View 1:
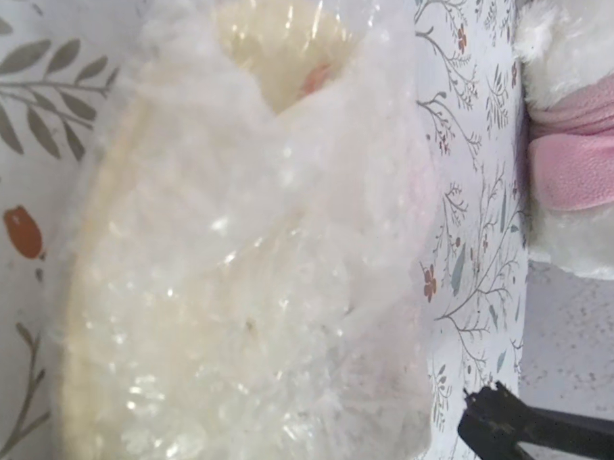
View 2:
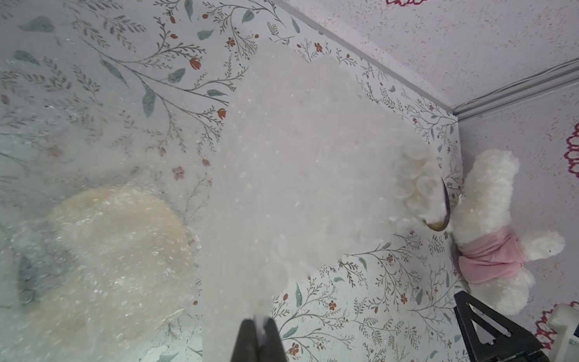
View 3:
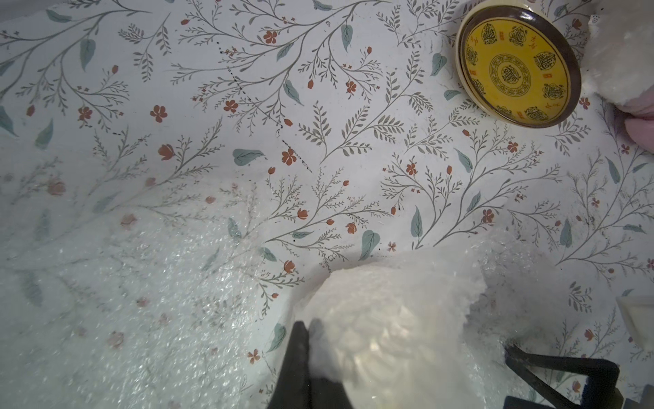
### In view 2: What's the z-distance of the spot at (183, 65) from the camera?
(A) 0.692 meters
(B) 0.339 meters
(B)

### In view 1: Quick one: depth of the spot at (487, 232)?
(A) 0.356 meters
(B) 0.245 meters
(A)

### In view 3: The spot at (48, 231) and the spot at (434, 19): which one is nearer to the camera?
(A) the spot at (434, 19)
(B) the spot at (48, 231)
(B)

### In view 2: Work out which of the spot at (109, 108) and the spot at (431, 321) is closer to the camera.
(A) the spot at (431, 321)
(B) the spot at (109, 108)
(B)

